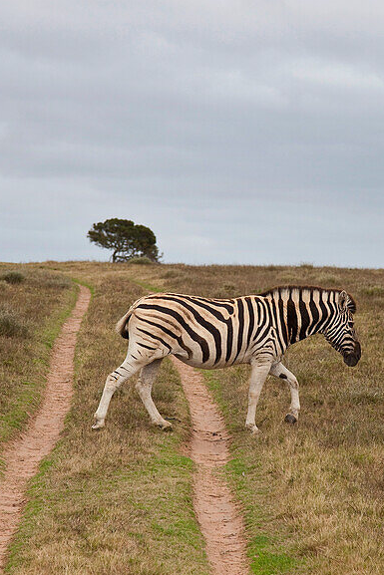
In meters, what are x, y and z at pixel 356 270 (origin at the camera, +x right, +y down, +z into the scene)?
(10.27, -1.04, 54.11)

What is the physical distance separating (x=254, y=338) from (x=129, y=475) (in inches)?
200

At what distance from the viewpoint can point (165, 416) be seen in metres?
20.1

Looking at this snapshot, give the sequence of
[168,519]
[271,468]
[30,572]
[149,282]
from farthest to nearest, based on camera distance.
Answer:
1. [149,282]
2. [271,468]
3. [168,519]
4. [30,572]

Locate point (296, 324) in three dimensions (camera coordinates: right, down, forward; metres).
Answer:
(2.45, 0.87, 20.22)

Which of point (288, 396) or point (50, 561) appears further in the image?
point (288, 396)

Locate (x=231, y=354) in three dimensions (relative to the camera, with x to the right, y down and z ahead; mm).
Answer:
(881, 1480, 19109)

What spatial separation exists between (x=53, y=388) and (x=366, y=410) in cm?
836

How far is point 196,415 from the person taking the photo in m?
21.3

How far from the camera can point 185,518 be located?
13.6m

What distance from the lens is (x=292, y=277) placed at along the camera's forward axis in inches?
1812

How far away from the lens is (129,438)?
57.2 feet

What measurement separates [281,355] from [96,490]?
6547 mm

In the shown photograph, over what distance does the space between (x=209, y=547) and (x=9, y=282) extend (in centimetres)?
3361

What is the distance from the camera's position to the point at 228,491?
1549 centimetres

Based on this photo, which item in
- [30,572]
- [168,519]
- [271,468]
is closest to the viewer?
[30,572]

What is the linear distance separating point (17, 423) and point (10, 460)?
7.65 ft

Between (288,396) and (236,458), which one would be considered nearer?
(236,458)

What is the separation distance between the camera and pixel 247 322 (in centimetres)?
1919

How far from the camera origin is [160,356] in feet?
61.4

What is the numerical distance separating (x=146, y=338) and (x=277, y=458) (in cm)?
406

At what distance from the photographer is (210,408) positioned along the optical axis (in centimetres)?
2213

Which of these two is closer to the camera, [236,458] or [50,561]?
[50,561]
